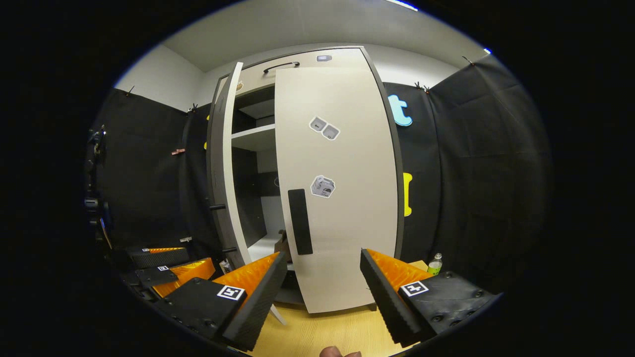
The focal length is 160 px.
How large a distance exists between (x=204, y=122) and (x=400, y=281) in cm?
142.9

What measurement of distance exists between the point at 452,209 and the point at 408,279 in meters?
1.080

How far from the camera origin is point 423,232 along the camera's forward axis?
902 mm

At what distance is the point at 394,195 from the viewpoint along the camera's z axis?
332 millimetres

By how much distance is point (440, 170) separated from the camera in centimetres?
86.4

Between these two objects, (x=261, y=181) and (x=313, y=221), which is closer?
(x=313, y=221)

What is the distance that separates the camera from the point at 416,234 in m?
0.908

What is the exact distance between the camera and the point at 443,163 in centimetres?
83.4

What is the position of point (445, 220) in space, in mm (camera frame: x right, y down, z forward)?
(880, 302, 809)

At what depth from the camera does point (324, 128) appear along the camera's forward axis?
0.314 m

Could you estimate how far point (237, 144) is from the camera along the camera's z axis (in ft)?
1.579

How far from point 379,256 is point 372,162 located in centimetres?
24.9

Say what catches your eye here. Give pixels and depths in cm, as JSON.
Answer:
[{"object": "shoe", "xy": [283, 243], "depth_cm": 42.3}]

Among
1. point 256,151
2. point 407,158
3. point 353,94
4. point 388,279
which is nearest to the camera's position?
point 388,279

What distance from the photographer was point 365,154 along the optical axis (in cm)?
32.4

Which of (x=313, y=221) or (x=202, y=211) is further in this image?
(x=202, y=211)

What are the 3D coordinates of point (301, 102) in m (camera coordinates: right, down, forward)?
(-0.037, -0.197, 0.306)

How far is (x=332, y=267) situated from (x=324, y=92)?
0.468 metres
